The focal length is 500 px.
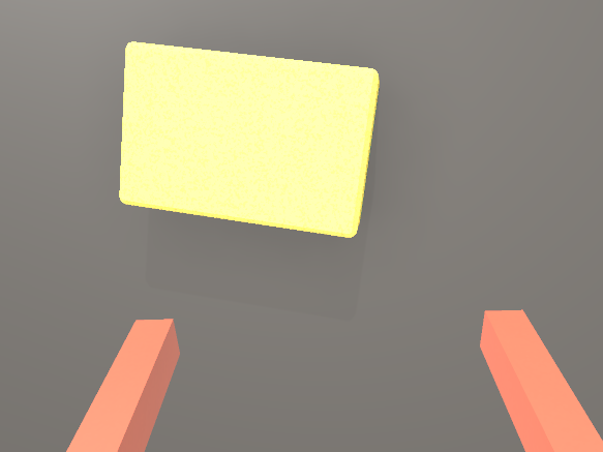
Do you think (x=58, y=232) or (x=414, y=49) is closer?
(x=414, y=49)

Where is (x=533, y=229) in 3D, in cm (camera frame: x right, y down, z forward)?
(10.3, 0.1, 21.7)

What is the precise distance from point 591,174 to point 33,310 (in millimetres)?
282

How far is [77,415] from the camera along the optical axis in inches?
10.92

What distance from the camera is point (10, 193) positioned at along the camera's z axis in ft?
0.847

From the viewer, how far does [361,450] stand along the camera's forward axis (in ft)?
0.828

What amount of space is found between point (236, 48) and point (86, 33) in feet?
0.239

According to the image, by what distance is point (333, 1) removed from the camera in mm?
214

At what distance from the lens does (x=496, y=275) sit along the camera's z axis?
0.224 m

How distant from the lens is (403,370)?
0.789 ft

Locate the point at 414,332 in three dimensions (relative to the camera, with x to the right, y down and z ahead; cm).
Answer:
(5.4, 5.1, 23.6)

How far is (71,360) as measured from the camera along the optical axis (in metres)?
0.271

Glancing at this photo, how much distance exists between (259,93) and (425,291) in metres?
0.117

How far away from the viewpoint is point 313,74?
19.1 cm

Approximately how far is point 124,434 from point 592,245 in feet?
0.679

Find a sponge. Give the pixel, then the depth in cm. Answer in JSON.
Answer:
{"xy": [247, 137], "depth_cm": 20.1}
